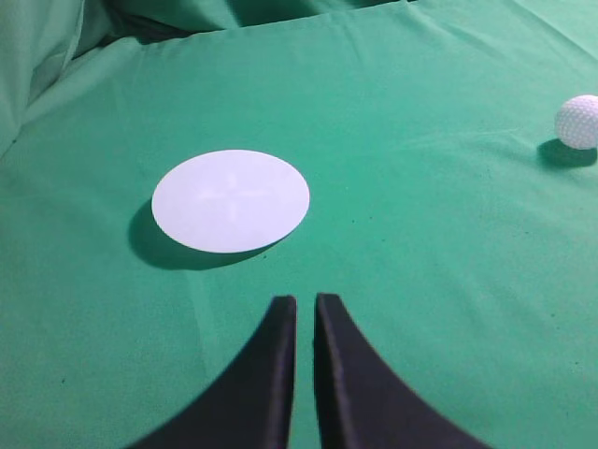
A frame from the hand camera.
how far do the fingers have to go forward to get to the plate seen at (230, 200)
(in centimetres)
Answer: 22.4
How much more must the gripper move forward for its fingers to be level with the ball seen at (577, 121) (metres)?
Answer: 0.231
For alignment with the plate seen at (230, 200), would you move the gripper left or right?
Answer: left
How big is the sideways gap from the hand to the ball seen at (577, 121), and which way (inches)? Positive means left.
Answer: -7.7
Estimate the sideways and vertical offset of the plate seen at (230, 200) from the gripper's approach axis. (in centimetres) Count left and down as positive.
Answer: 5.6, 4.6
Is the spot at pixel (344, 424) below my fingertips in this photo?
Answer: yes
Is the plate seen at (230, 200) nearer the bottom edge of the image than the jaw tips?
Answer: no
